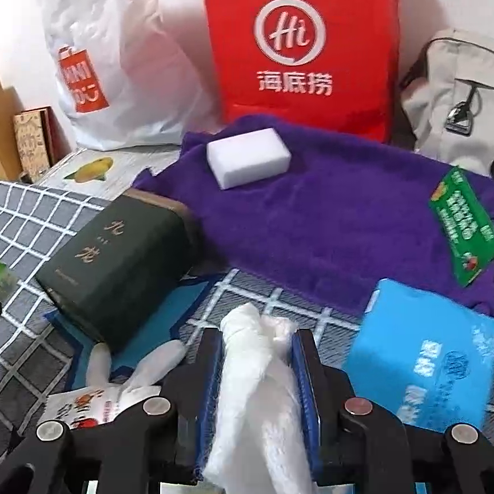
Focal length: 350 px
Starting at the blue tissue pack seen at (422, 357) in the picture, which horizontal direction leads toward the white sponge block seen at (254, 155), right or left? Answer in JSON. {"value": "left"}
Suppose the image is mirrored across its vertical midline. Is the blue tissue pack then right or left of centre? Answer in JSON. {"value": "left"}
Rotate the picture so its left edge becomes the top. Is the white sponge block seen at (254, 155) now above or below the green packet seen at (473, 238)? Answer in JSON. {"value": "above"}
Suppose the picture is drawn on a screen starting at its top row. Which shows up first, the blue tissue pack or the white sponge block seen at (254, 155)? Answer in JSON. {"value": "the white sponge block"}
With depth measured from the camera, does `depth(the white sponge block seen at (254, 155)) < depth(the blue tissue pack)` hold? Answer in JSON. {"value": "no"}
If you ran a tape measure from the lens to each object, which of the blue tissue pack or the green packet seen at (473, 238) would give the smaller reading? Answer in JSON. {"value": "the blue tissue pack"}
